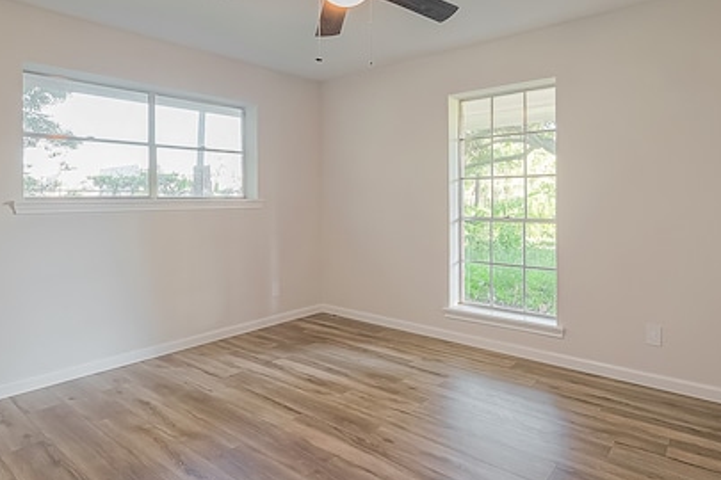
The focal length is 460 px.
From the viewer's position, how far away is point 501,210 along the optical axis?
3853 millimetres

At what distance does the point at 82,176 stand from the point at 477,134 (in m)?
3.15

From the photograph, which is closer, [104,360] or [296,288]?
[104,360]

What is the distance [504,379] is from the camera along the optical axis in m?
3.21

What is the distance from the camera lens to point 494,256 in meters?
3.94

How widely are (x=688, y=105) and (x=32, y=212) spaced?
4258 mm

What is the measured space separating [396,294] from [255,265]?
137cm

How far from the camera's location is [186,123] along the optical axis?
3.91m

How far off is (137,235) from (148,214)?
0.19 meters

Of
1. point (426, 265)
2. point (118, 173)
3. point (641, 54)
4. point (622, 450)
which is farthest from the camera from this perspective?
point (426, 265)

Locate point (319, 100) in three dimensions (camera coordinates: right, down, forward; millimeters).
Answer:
(-450, -1539, 4881)

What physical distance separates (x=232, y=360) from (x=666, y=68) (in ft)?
12.0

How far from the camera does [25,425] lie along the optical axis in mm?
2603

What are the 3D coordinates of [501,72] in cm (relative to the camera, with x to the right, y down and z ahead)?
(112, -136, 357)

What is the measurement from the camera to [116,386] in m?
3.13

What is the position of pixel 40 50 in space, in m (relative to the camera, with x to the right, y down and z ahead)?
(-2.13, -1.27, 2.94)

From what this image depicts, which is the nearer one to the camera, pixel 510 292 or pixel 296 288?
pixel 510 292

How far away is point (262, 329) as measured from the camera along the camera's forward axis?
4439 mm

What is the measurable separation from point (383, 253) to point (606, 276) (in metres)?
1.96

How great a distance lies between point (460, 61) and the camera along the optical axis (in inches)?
149

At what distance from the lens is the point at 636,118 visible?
9.86 feet

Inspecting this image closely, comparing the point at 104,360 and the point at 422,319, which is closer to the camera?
the point at 104,360

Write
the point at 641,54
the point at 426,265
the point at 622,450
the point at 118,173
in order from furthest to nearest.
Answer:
the point at 426,265, the point at 118,173, the point at 641,54, the point at 622,450
